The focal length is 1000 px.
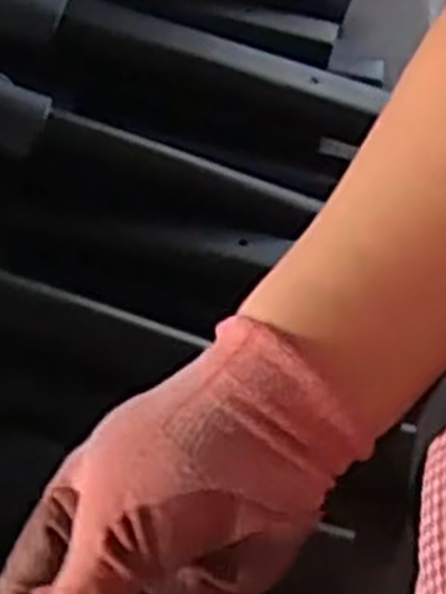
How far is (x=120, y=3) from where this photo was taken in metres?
0.642

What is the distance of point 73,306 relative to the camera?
1.700 feet

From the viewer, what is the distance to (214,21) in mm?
670

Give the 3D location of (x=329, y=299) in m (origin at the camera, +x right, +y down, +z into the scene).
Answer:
(0.035, 0.000, 0.344)

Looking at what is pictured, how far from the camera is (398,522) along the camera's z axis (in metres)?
0.546

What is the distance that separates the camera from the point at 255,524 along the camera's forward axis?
0.338 metres

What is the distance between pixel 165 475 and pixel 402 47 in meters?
0.513

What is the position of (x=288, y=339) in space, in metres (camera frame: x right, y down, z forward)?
(0.021, 0.013, 0.338)

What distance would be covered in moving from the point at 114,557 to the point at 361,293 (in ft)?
0.383

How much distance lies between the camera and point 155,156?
584mm

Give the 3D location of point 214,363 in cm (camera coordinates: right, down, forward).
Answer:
(-0.3, 2.2, 34.4)

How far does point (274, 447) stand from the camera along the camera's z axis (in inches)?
13.25

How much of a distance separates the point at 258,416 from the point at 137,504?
48 millimetres

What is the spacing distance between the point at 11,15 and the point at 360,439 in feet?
1.247

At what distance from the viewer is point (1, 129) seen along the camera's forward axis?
0.556 m

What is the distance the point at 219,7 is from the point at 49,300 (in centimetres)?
27.2

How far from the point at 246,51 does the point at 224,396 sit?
0.370 metres

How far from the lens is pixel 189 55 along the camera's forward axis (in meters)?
0.637
